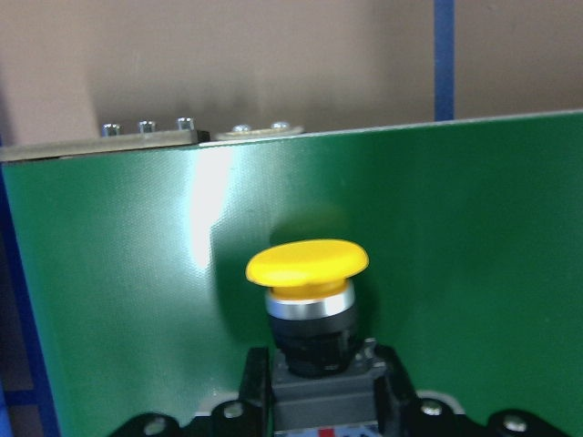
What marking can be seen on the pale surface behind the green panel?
There is a straight blue stripe on it that looks like tape.
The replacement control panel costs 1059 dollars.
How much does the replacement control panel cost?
It costs 1059 dollars.
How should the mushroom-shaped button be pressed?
Push straight down on the middle of its cap with gentle, steady force.
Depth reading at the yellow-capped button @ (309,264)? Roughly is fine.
14 cm
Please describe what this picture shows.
A yellow mushroom-shaped button with a silver and black body stands in front of a green panel, with dark gripper parts at the bottom edge and a pale surface with blue stripes behind.
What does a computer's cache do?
It keeps recently or often used data close at hand so it can be reached faster.
